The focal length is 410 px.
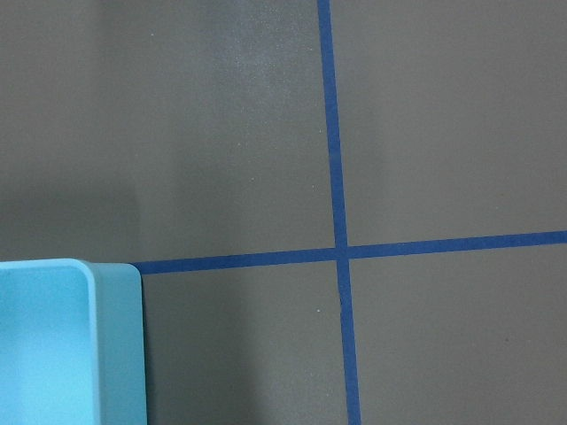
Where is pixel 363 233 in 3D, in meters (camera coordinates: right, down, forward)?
(0.065, 0.018, 0.330)

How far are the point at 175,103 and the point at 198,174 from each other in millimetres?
62

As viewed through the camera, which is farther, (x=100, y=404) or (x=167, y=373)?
(x=167, y=373)

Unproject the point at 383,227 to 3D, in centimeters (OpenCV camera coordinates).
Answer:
(8.0, 1.4, 33.0)

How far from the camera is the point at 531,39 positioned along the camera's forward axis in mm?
337

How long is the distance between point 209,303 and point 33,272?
0.468 ft

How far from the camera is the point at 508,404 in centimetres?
32.4

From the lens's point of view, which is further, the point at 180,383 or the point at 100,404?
the point at 180,383

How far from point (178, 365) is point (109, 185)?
0.155 meters

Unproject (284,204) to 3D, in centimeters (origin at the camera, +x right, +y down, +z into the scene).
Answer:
(0.1, -0.6, 33.1)

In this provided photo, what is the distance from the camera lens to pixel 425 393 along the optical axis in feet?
1.066

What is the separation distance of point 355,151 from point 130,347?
22.6cm

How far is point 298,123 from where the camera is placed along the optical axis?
0.334 metres

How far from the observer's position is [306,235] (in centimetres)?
33.0

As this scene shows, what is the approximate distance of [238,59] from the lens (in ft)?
1.104

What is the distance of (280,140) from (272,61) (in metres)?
0.066

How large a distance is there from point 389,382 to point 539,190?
19.7cm

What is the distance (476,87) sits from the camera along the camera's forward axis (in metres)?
0.335

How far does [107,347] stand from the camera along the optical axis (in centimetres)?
24.2

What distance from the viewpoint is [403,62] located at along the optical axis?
0.336m
